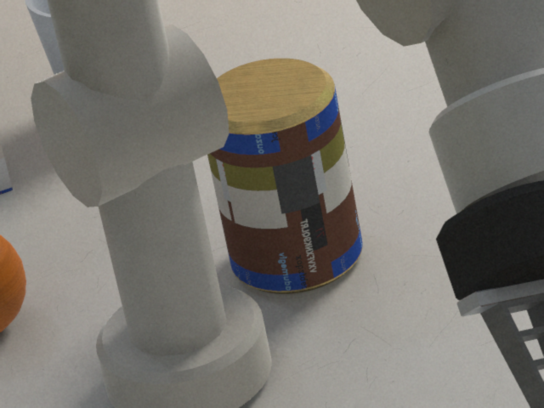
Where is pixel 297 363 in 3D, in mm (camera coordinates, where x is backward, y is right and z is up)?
(-1298, 14, -83)

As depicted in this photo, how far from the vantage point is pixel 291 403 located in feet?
4.17

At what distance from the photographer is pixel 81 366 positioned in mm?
1328

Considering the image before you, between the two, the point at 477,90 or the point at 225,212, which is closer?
the point at 477,90

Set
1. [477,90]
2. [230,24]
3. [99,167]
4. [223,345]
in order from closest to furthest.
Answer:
[477,90] → [99,167] → [223,345] → [230,24]

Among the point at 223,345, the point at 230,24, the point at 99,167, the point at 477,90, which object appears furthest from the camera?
the point at 230,24

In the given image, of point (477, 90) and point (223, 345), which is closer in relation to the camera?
point (477, 90)

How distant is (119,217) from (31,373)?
148mm

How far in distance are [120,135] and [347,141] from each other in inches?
12.64

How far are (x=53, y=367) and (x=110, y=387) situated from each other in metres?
0.06

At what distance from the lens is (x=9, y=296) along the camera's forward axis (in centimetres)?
134.0

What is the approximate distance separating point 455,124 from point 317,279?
1.354 feet

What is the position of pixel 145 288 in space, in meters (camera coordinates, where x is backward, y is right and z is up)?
(-1.241, -0.063, -0.042)

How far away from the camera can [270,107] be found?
1305 mm

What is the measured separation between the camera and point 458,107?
93.9cm

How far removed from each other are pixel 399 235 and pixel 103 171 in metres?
0.26

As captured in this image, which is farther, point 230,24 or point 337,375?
point 230,24

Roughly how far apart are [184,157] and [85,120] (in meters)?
0.06

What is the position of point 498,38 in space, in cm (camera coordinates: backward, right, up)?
(-94.4, 8.6, 6.3)

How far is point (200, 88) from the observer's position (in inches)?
47.03

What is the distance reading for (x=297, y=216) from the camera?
132.2cm

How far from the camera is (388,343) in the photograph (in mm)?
1299

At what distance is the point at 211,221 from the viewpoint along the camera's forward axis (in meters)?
1.43
